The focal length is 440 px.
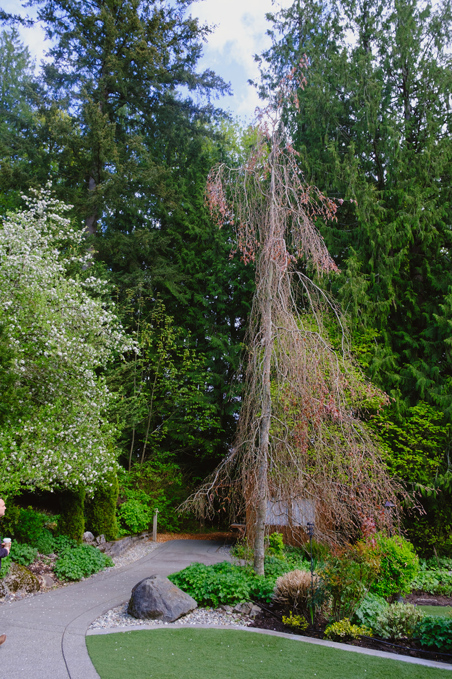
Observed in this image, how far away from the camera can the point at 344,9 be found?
1207cm

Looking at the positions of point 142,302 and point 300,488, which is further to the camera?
point 142,302

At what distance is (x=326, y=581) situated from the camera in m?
4.70

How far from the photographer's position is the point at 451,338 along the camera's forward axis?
8.88m

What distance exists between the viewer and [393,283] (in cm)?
1051

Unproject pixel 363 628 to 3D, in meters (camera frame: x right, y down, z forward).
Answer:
(1.38, 2.91, 4.42)

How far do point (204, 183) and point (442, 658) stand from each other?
13921 millimetres

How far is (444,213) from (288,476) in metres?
7.53

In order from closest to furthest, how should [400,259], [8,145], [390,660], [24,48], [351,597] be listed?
[390,660]
[351,597]
[400,259]
[8,145]
[24,48]

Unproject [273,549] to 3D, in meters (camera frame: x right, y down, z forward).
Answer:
(0.74, 3.24, 6.77)

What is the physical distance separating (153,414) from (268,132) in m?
8.53

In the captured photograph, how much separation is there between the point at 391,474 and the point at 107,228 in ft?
37.2

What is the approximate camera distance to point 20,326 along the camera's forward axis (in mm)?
6270

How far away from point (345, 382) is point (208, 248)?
1030 cm

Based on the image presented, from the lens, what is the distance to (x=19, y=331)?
21.5 ft

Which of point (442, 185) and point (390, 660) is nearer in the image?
point (390, 660)

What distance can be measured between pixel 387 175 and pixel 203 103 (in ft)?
24.7

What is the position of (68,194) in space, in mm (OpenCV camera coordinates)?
(-4415, -4036, 12258)

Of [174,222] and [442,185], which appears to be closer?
[442,185]

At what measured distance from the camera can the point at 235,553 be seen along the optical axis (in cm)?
660

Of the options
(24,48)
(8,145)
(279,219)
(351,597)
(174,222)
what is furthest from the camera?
(24,48)

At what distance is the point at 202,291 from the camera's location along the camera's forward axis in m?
14.2

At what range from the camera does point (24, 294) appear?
6785mm
